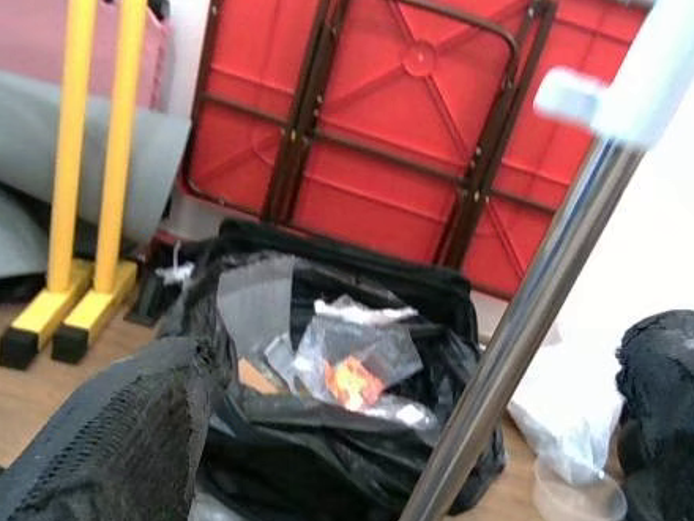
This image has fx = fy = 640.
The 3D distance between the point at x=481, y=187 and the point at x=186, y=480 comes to 121 cm.
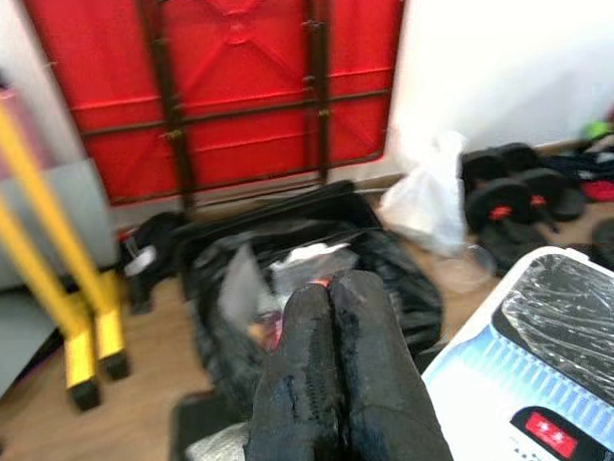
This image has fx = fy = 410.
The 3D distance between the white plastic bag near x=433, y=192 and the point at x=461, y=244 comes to 17 cm.
